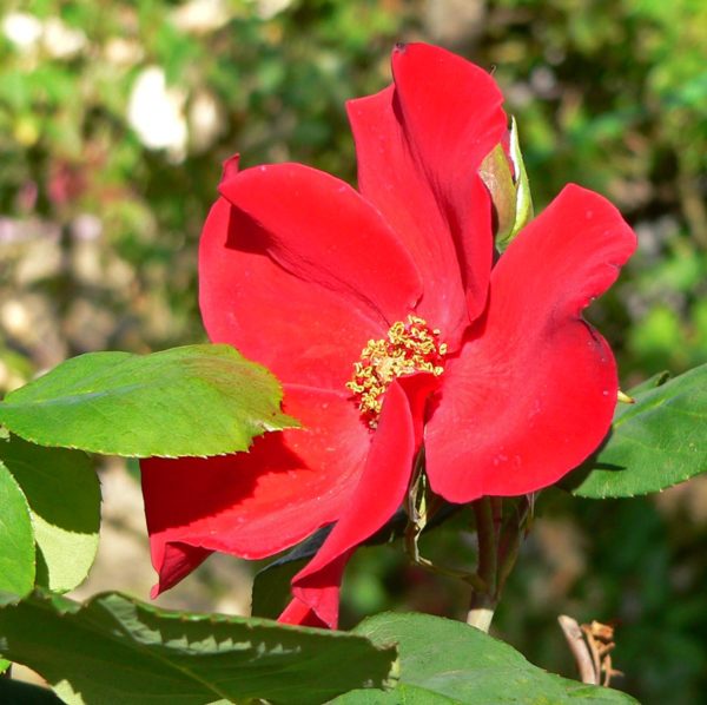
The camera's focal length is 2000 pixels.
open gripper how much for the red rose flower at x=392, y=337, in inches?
3.8 inches, roughly.
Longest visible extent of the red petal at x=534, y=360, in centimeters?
Somewhere around 5.0 centimeters.
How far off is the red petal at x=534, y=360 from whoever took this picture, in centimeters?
Depth: 31.1 centimeters.
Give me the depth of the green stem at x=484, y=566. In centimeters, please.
About 32.2 centimeters.
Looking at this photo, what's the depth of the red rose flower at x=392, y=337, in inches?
That's 13.4 inches.
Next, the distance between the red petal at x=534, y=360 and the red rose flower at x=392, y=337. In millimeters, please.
Close to 36 millimeters.
